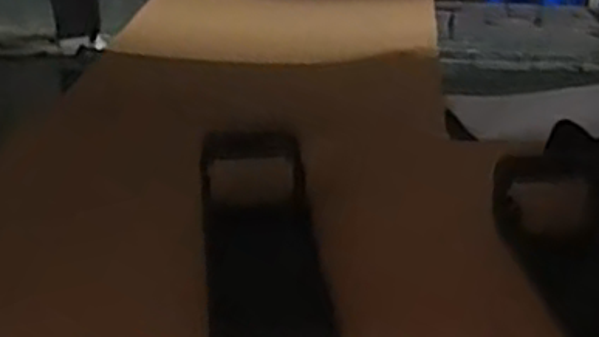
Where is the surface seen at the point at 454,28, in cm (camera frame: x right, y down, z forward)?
(20.7, -18.7, 124.0)

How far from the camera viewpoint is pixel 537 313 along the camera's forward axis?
565mm

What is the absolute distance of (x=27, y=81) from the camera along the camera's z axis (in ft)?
3.66

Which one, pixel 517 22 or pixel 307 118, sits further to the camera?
pixel 517 22

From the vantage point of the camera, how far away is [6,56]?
3.652 feet

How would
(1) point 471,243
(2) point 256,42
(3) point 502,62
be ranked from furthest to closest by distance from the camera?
1. (2) point 256,42
2. (3) point 502,62
3. (1) point 471,243

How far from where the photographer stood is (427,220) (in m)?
0.67

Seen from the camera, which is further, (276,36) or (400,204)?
(276,36)

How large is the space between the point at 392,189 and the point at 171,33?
56.3 centimetres

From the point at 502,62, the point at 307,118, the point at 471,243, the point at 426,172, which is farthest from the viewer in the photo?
the point at 502,62

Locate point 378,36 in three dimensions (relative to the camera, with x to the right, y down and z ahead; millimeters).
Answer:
(110, -185, 1301)

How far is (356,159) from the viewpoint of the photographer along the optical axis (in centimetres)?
75.5

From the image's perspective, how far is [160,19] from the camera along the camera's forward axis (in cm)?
118.6

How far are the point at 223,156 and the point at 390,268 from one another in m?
0.16

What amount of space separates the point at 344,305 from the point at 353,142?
0.24 m

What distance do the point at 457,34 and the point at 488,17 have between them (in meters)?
0.13

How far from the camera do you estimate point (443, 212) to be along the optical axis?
0.68m

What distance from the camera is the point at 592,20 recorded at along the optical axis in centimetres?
128.1

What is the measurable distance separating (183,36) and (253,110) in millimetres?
400

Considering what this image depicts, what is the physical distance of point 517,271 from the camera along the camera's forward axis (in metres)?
0.60

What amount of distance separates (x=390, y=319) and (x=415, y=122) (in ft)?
1.12

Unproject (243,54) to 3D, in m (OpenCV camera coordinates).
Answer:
(-0.073, -0.150, 1.242)

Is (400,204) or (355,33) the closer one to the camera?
(400,204)
